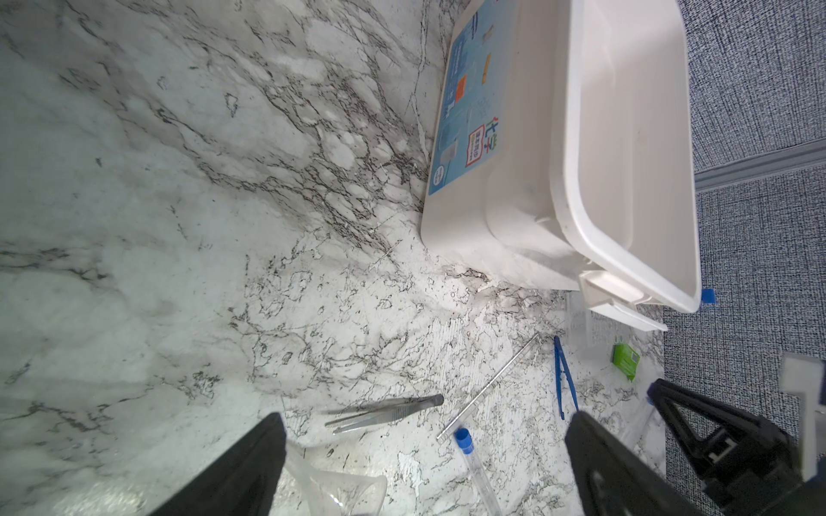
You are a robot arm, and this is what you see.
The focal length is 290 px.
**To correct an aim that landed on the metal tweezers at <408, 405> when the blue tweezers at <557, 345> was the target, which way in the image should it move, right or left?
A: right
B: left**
A

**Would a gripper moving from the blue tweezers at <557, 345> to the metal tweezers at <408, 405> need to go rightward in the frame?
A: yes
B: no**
B

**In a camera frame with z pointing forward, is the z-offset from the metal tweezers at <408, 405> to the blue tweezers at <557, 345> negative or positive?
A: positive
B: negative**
A

